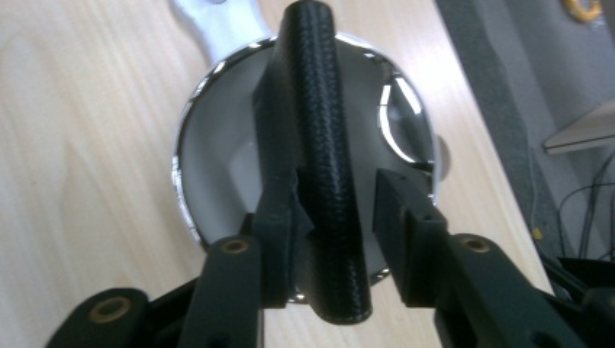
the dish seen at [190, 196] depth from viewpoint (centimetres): 15.0
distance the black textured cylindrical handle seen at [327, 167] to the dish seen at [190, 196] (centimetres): 8.5
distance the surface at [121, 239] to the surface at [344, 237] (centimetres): 16.3
